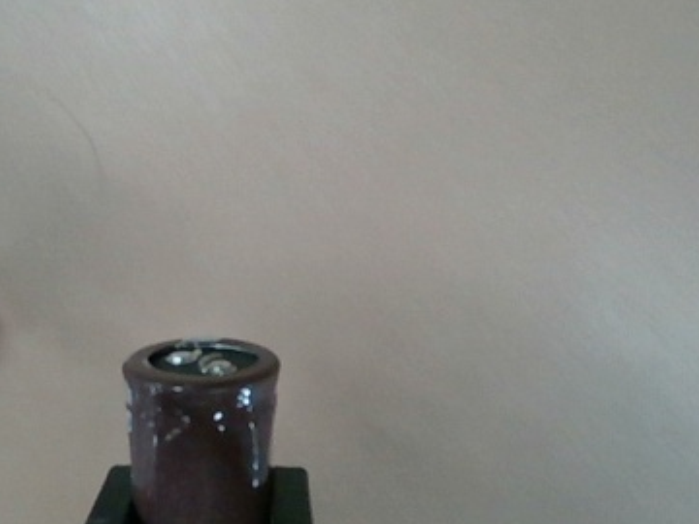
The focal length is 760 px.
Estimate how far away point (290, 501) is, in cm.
14.4
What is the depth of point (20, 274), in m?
0.270
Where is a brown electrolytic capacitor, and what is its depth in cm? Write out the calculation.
Position in the image: (200, 404)
Opposite edges: (140, 515), (268, 515)
Size in pixels = 268 - 140 = 128 px
Real size ~ 2.4 cm
Depth = focal length * real size / size in pixels = 760 * 2.4 / 128 = 14.2 cm
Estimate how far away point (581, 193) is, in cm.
24.9
